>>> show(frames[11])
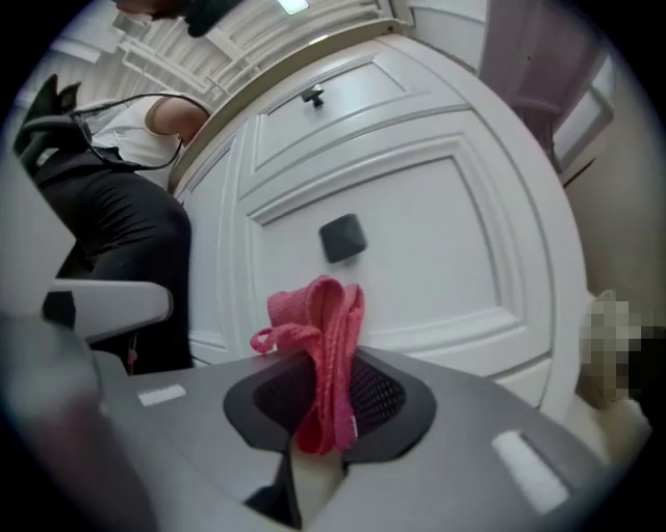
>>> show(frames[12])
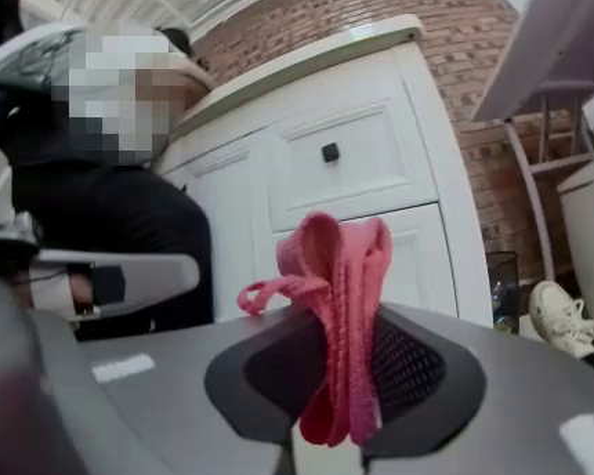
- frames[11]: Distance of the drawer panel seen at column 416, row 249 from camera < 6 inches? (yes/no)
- Yes.
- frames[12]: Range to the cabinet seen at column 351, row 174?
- About 13 inches.
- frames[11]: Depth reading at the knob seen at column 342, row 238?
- About 4 inches.
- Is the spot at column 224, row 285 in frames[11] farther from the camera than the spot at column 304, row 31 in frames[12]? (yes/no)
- No.
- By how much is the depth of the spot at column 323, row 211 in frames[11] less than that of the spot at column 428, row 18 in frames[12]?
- 17 inches.
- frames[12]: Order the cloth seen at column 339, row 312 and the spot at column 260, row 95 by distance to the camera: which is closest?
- The cloth seen at column 339, row 312.
